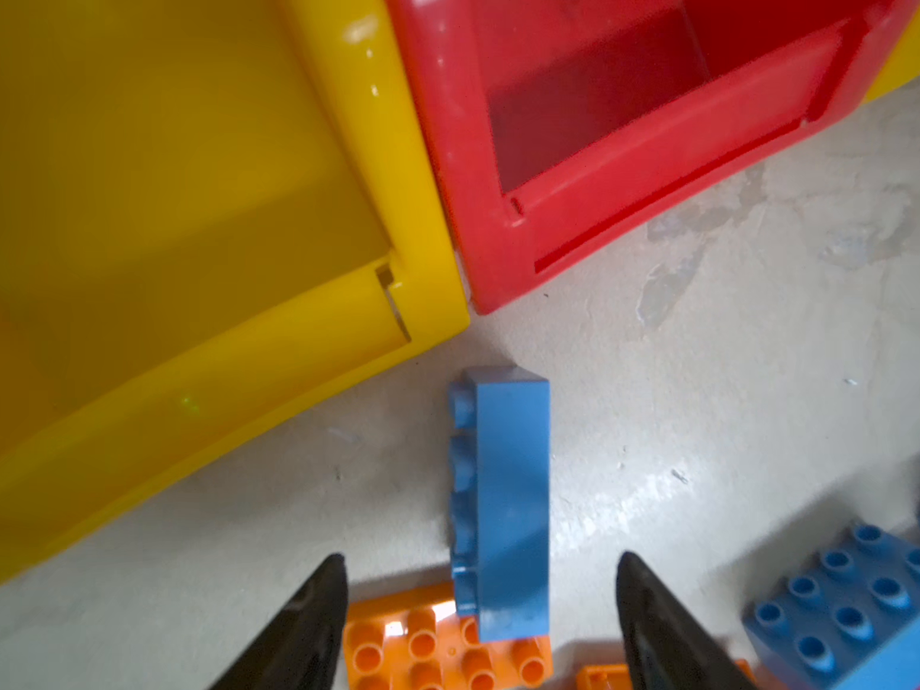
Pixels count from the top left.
Q1. gripper to the yellow bin at pixel (192, 245) move?? left right up down fwd back
In cm, please. Just the number. Positive means right and down and forward.
A1. -8.1, -6.0, +5.3

Q2. How far away from the fingertips is the red container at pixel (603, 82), in cm? Just the number.
A2. 14.0

Q3. Current distance from fingertips to the blue brick at pixel (875, 617), in cm? Just the number.
A3. 13.9

